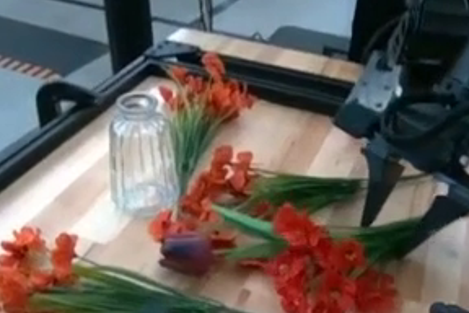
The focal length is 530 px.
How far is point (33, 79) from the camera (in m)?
2.67
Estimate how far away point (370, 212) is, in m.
0.49
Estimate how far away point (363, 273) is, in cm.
45.6
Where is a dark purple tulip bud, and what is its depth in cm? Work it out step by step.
Location: (188, 255)
Edge pixels: (162, 248), (213, 258)
Apparent size = sqrt((213 - 162)**2 + (258 - 248)**2) = 52 px
Real size ~ 4.4 cm
Distance from the camera = focal length * real size / apparent size = 530 * 4.4 / 52 = 44.8 cm
